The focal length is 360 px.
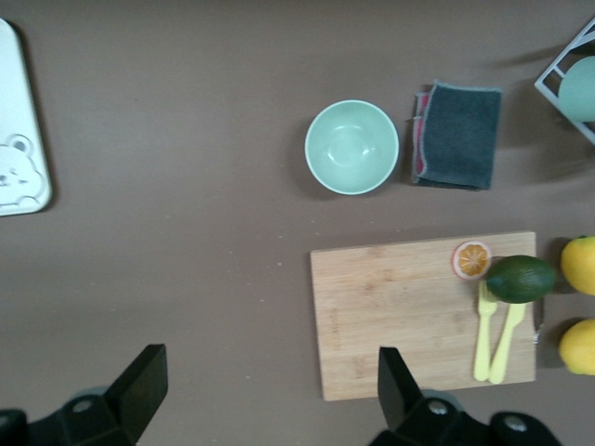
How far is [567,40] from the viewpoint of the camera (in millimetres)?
496

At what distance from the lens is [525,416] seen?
9.8 centimetres

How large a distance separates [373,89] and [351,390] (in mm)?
451

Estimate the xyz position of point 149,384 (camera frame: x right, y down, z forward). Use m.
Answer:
(-0.056, 0.059, 0.132)

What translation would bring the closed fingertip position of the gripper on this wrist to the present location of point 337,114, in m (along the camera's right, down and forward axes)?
(0.061, -0.205, 0.310)

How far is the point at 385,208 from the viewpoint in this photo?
0.529 m

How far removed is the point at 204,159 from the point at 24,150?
0.259 meters

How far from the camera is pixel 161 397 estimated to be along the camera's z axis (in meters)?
0.142

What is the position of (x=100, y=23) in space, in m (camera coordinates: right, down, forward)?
(-0.275, -0.277, 0.491)

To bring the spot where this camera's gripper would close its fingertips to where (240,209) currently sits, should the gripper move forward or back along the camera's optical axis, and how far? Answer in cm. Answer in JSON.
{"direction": "forward", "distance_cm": 36.5}

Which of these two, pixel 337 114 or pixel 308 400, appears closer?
pixel 337 114

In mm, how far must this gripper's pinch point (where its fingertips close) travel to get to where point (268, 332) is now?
407

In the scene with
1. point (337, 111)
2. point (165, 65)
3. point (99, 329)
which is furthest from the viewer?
point (99, 329)

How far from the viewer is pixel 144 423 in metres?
0.128

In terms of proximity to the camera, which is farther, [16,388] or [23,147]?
[16,388]

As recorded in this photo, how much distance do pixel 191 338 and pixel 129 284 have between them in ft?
0.410

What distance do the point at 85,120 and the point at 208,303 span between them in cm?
31.9

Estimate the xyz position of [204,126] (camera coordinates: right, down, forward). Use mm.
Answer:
(-135, -139, 512)

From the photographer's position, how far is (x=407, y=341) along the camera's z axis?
0.545 metres

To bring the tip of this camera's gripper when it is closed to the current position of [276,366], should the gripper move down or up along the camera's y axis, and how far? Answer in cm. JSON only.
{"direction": "down", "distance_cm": 16.3}

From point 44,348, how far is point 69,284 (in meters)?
0.116

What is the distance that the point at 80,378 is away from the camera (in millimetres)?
567

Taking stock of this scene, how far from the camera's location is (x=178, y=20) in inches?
19.34

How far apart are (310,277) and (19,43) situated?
52.2 centimetres

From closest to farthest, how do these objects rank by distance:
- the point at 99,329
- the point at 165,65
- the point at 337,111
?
the point at 337,111 → the point at 165,65 → the point at 99,329

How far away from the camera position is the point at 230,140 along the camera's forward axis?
51.4 cm
